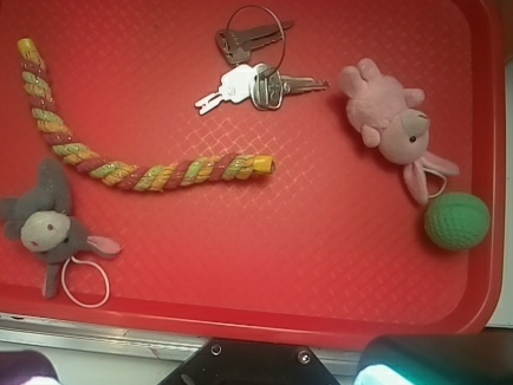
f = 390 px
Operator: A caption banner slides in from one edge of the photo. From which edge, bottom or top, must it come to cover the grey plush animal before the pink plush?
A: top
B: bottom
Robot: B
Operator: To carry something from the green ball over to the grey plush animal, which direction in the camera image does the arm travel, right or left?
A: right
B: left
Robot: B
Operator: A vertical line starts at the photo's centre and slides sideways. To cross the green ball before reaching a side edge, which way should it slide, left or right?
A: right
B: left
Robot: A
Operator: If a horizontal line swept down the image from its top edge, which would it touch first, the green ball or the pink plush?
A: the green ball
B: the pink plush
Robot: B
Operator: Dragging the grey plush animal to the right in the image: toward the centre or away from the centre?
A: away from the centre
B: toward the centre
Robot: B
